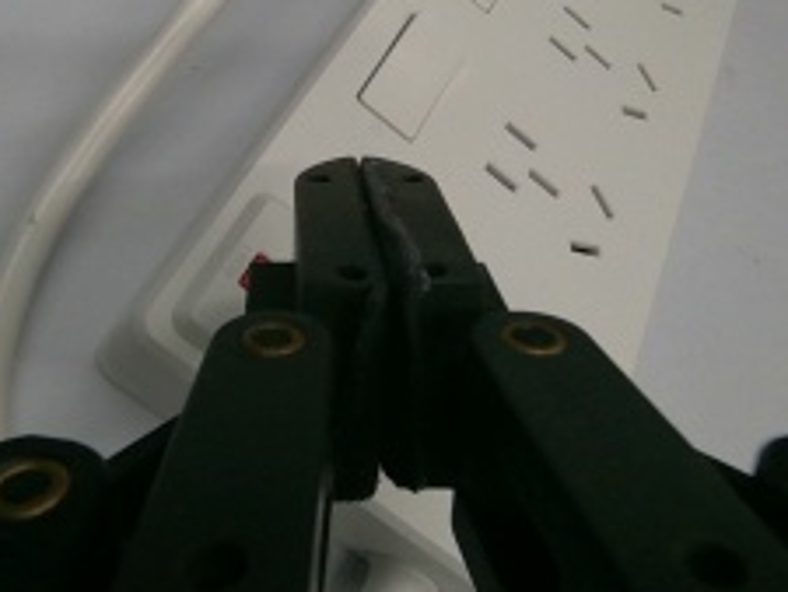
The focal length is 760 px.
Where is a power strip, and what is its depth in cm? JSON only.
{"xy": [520, 68], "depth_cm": 16.9}
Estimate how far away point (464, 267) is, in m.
0.081
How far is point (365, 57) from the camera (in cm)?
15.1
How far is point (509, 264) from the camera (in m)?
0.148
